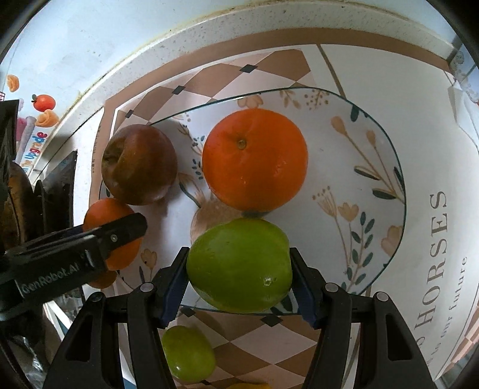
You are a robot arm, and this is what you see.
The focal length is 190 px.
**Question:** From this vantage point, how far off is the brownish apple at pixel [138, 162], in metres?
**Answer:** 0.110m, roughly.

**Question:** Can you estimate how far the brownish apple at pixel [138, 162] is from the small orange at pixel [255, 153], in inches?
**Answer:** It comes to 3.1in.

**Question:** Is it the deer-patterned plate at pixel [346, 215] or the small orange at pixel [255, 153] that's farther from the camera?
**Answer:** Probably the deer-patterned plate.

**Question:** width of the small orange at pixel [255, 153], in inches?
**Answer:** About 2.4in.

